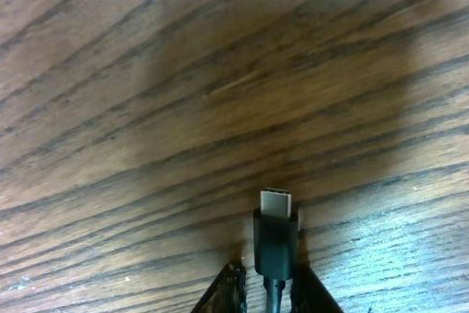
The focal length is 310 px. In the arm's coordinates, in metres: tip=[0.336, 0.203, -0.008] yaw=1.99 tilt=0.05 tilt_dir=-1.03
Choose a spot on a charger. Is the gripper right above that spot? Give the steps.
Charger: pixel (275, 232)
Where the gripper would land: (273, 281)
Offset right in the picture ≈ 0.001 m
Offset up in the picture ≈ 0.022 m
Picture right, in the arm's axes = (cos(yaw), sin(yaw)) = (cos(1.99), sin(1.99)) = (-0.407, 0.913)
Picture up, in the arm's axes = (-sin(yaw), cos(yaw)) = (-0.913, -0.407)
Move = offset right × picture right + offset up × picture up = 0.001 × (-0.407, 0.913) + 0.022 × (-0.913, -0.407) = (-0.020, -0.008) m
New position = tip + move = (0.336, 0.203) + (-0.020, -0.008) = (0.316, 0.195) m
Length of the move = √((-0.020)² + (-0.008)²) = 0.022 m
Lined up (within 0.02 m)? 0.022 ≥ 0.02, so no
